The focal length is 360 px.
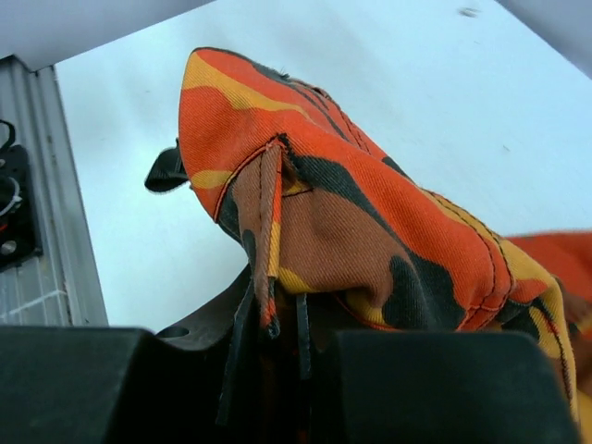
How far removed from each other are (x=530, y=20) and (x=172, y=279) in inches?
25.07

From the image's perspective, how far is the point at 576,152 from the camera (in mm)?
441

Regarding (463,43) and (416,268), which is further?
(463,43)

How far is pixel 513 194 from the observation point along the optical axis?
0.43m

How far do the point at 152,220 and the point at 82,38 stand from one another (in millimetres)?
421

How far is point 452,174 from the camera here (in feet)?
1.46

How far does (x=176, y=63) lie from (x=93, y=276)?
36.6 cm

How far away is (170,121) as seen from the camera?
0.54 meters

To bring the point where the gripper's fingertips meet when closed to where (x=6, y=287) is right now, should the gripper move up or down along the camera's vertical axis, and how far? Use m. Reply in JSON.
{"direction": "down", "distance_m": 0.058}

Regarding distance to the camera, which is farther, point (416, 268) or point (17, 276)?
point (17, 276)

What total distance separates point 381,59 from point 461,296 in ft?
1.70

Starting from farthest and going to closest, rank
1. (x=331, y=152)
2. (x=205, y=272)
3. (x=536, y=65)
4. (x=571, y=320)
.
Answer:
1. (x=536, y=65)
2. (x=205, y=272)
3. (x=571, y=320)
4. (x=331, y=152)

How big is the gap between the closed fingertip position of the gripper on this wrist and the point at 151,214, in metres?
0.37

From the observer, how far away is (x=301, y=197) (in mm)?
98

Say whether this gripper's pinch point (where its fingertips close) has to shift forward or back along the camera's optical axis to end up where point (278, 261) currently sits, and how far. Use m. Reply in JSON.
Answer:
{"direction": "back", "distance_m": 0.055}

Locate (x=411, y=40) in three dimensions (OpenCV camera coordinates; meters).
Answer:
(0.177, -0.289, 0.553)

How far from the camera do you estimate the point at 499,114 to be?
1.566ft

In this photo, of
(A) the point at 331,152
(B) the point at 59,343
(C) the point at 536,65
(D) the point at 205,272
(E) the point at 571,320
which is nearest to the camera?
(B) the point at 59,343

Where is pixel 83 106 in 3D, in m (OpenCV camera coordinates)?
(-0.340, -0.193, 0.574)

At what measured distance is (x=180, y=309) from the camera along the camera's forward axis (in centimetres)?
41.2

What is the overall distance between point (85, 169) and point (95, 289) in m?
0.19

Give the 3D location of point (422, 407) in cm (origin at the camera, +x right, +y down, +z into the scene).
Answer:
(1.1, 1.5, 3.1)

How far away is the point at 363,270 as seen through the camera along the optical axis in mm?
94

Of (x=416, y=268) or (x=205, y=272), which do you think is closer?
(x=416, y=268)

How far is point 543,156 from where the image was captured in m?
0.44

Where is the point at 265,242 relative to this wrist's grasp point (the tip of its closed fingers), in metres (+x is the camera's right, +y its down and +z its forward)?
(-0.002, -0.013, -0.055)

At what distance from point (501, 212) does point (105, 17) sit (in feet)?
2.31
